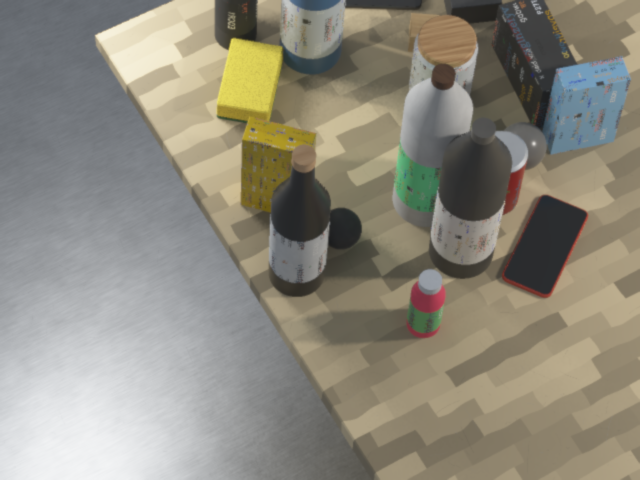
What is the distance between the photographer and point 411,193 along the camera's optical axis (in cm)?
316.9

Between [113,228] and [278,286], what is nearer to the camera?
[278,286]

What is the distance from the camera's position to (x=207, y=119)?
330.4 centimetres

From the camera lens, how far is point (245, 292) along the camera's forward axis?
13.099ft

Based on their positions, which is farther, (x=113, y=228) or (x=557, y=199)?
(x=113, y=228)

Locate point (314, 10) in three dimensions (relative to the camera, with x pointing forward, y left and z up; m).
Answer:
(3.211, 0.007, 0.310)

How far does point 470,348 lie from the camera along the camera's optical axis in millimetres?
3144

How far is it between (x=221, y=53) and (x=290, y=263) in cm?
40.8

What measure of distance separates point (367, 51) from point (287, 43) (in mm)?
129

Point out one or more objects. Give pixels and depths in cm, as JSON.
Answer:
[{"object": "ball", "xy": [344, 228], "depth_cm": 316.5}, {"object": "box", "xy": [586, 105], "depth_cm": 320.4}]

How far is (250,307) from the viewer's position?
397.9cm

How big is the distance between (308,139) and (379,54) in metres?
0.319

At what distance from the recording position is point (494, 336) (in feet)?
10.349

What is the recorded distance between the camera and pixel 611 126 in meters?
3.272

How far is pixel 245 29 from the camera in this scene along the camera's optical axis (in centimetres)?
331.9

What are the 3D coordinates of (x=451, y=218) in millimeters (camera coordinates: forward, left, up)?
(3072, -170, 28)

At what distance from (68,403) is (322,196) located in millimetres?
1020

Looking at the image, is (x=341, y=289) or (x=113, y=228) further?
(x=113, y=228)
